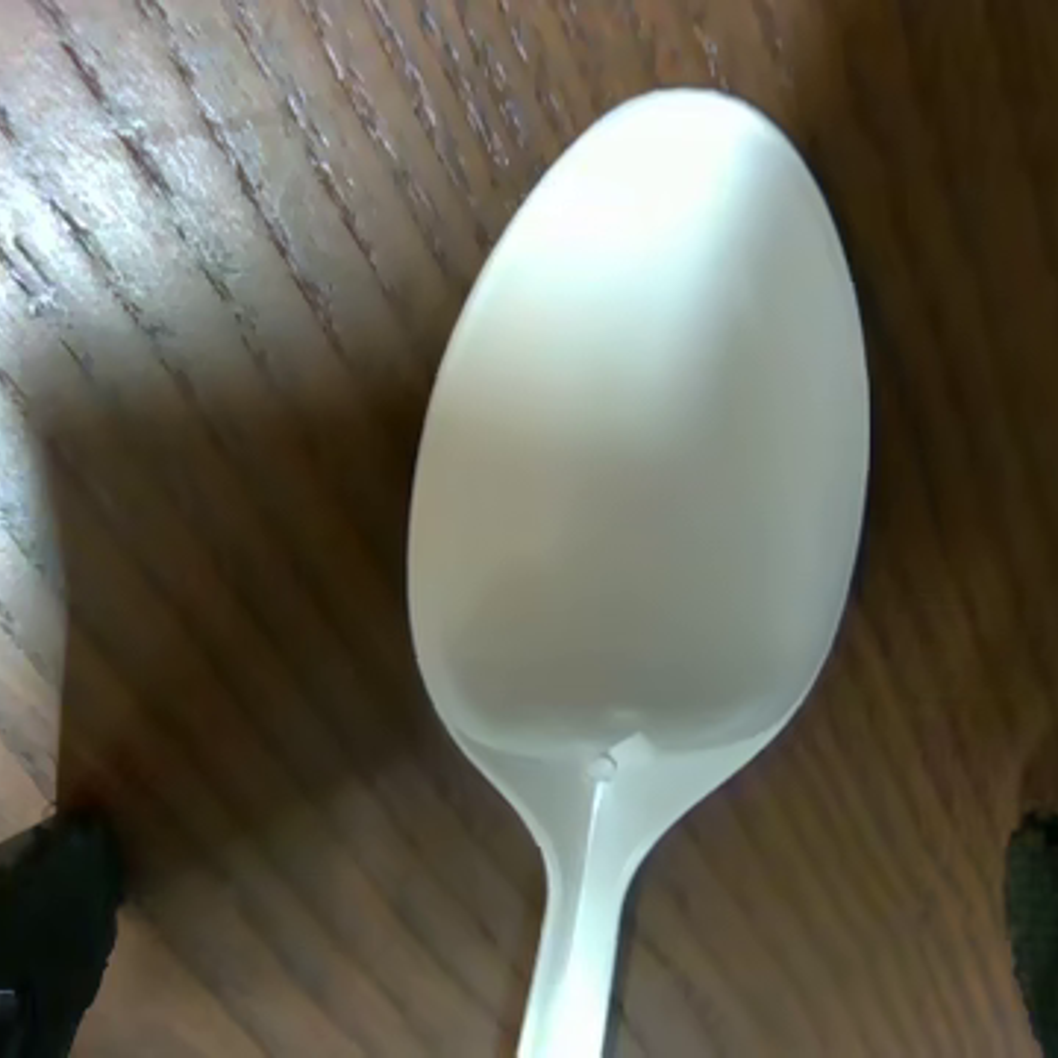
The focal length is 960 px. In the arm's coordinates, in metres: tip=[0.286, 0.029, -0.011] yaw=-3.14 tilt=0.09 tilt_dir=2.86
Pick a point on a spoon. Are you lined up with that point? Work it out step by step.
Spoon: pixel (642, 459)
Spot straight below the gripper: (536, 860)
Offset right in the picture ≈ 0.008 m
Offset up in the picture ≈ 0.043 m
Picture right, in the arm's axes = (cos(yaw), sin(yaw)) = (cos(-3.14), sin(-3.14)) = (-1.000, -0.002)
Picture up, in the arm's axes = (-sin(yaw), cos(yaw)) = (0.002, -1.000)
Move = offset right * picture right + offset up * picture up = 0.008 * (-1.000, -0.002) + 0.043 * (0.002, -1.000) = (-0.008, -0.043) m
Goal = tip + move = (0.286, 0.029) + (-0.008, -0.043) = (0.278, -0.014) m
Distance to move = sqrt((-0.008)^2 + (-0.043)^2) = 0.044 m
Lined up (within 0.02 m)? 0.044 >= 0.02, so no
